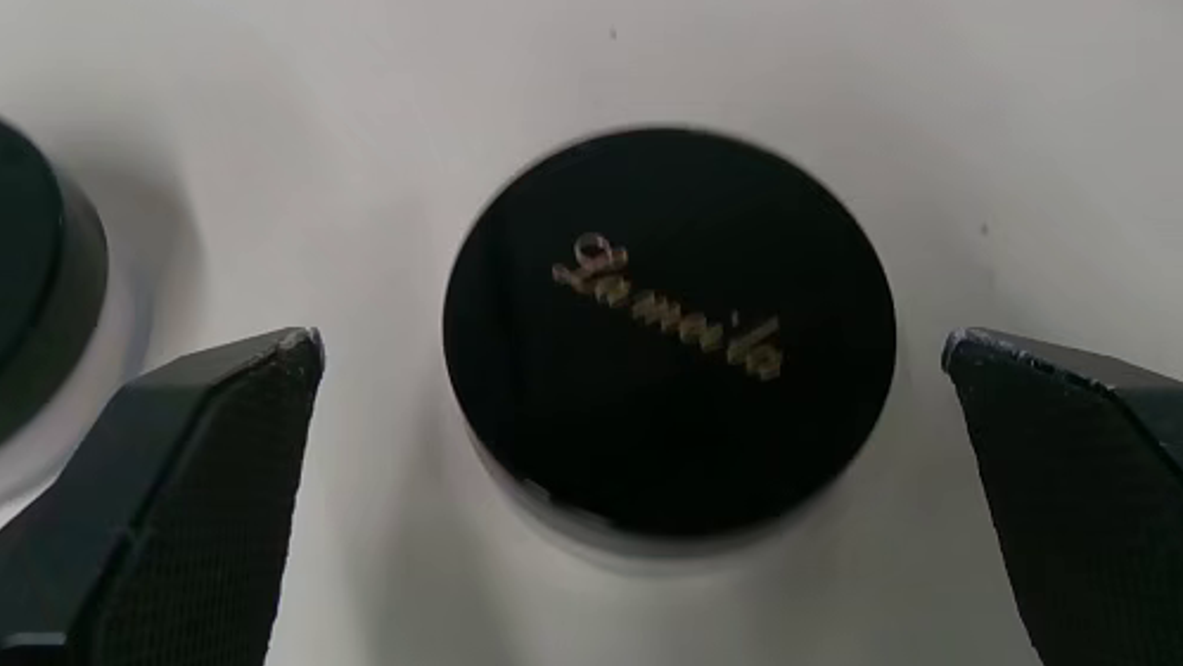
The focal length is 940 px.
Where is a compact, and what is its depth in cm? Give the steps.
Position in the image: (672, 311)
Edge pixels: (473, 435), (867, 238)
Apparent span = sqrt((867 - 473)^2 + (435 - 238)^2) = 441 px
True span: about 4.6 cm
Depth = focal length * true span / apparent span = 940 * 4.6 / 441 = 9.8 cm
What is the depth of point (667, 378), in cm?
9.4
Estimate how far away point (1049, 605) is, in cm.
7.9
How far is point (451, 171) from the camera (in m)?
0.138
